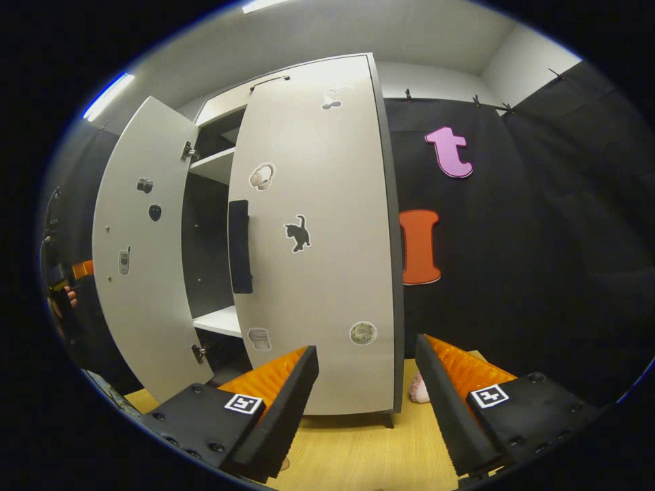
**Which is farther away in this picture, the cabinet shelf near 217,321 or pixel 343,170? Reply in plain English.**
My answer is the cabinet shelf near 217,321.

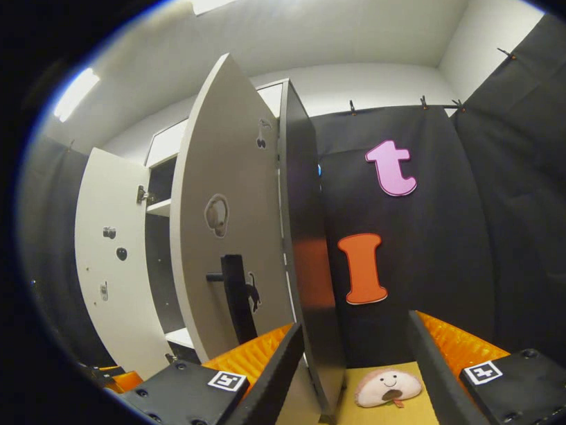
**Which is farther away in this picture, pixel 356,262 or the plush toy near 388,388? Reply in plain English.**
My answer is pixel 356,262.

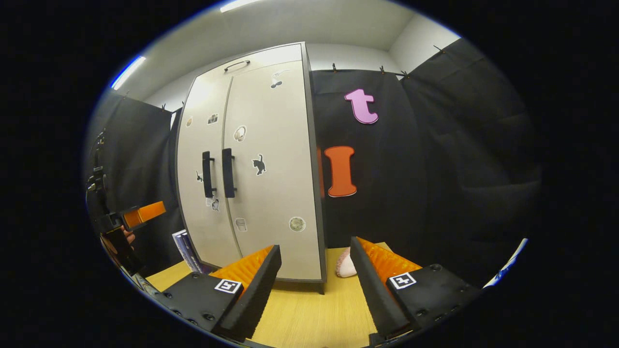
**Which is farther away in this picture, the cabinet near 271,159 or pixel 428,121? Reply in plain English.**
My answer is pixel 428,121.

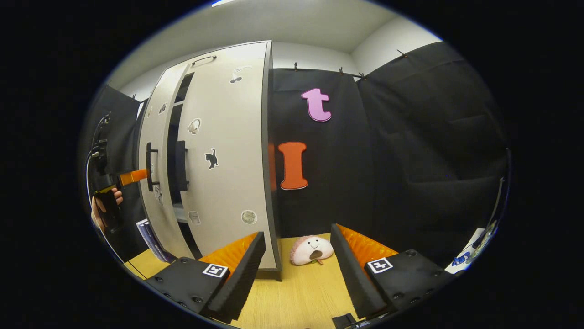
**Which is farther away in this picture, the cabinet near 228,151 or the small plush toy near 312,250? Reply in plain English.**
My answer is the small plush toy.

